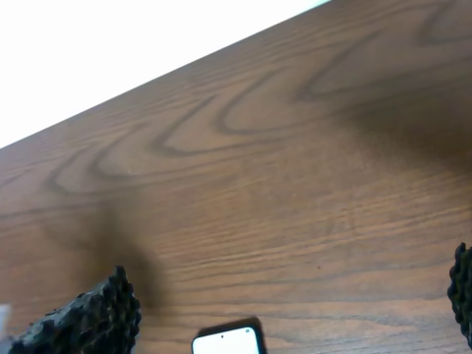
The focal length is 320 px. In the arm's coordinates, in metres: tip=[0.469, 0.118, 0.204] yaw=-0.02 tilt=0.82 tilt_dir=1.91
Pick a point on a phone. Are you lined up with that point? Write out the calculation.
Phone: pixel (231, 338)
Going straight down, the gripper lands at: (365, 287)
Offset right in the image ≈ -0.127 m
Offset up in the image ≈ -0.048 m
Image right, in the arm's axes = (cos(yaw), sin(yaw)) = (cos(-0.02), sin(-0.02)) = (1.000, -0.020)
Image up, in the arm's axes = (-sin(yaw), cos(yaw)) = (0.020, 1.000)
Move = offset right · image right + offset up · image up = -0.127 · (1.000, -0.020) + (-0.048) · (0.020, 1.000) = (-0.128, -0.045) m
New position = tip + move = (0.469, 0.118) + (-0.128, -0.045) = (0.341, 0.073) m
Distance to move = √((-0.128)² + (-0.045)²) = 0.136 m
Lined up (within 0.02 m)? 0.136 ≥ 0.02, so no
